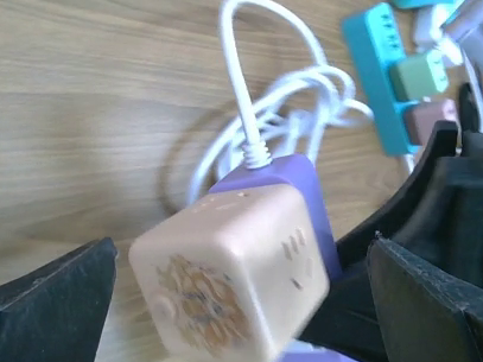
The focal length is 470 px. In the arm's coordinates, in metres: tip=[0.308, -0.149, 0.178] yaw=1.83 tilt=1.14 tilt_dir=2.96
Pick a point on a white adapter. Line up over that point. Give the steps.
White adapter: at (230, 275)
Spot straight below the gripper: (231, 246)
Gap right in the image ≈ 0.001 m
Gap up in the image ≈ -0.009 m
Image right, in the arm's axes = (cos(yaw), sin(yaw)) = (cos(1.83), sin(1.83)) = (-0.256, 0.967)
Image up, in the arm's axes = (-sin(yaw), cos(yaw)) = (-0.967, -0.256)
Move = gap right × image right + gap up × image up = 0.001 × (-0.256, 0.967) + (-0.009) × (-0.967, -0.256) = (0.008, 0.003) m
Target = tip + move = (0.308, -0.149) + (0.008, 0.003) = (0.316, -0.146) m
Distance to move = √(0.008² + 0.003²) = 0.009 m
Lined up before the move (within 0.02 m)? 0.009 < 0.02, so yes
